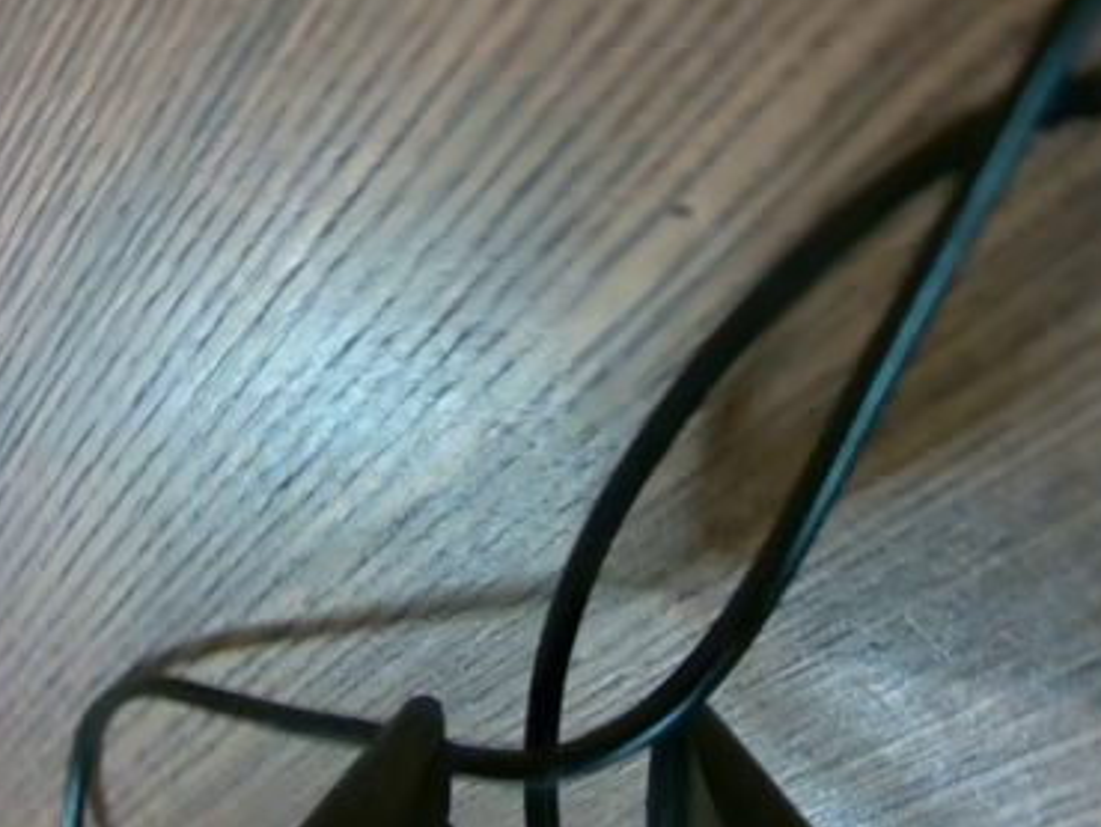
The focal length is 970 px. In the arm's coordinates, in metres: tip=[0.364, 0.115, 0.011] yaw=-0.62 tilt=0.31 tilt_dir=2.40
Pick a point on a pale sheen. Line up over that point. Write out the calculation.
Pale sheen: pixel (367, 409)
Where the gripper would land: (621, 608)
Gap right in the picture: about -0.032 m
Gap up in the picture: about 0.021 m
Picture right, in the arm's axes = (cos(yaw), sin(yaw)) = (cos(-0.62), sin(-0.62)) = (0.814, -0.581)
Picture up, in the arm's axes = (-sin(yaw), cos(yaw)) = (0.581, 0.814)
Move = gap right * picture right + gap up * picture up = -0.032 * (0.814, -0.581) + 0.021 * (0.581, 0.814) = (-0.014, 0.036) m
Goal = tip + move = (0.364, 0.115) + (-0.014, 0.036) = (0.350, 0.151) m
Distance to move = sqrt((-0.014)^2 + 0.036^2) = 0.039 m
Lined up before the move (within 0.02 m)? 0.039 >= 0.02, so no
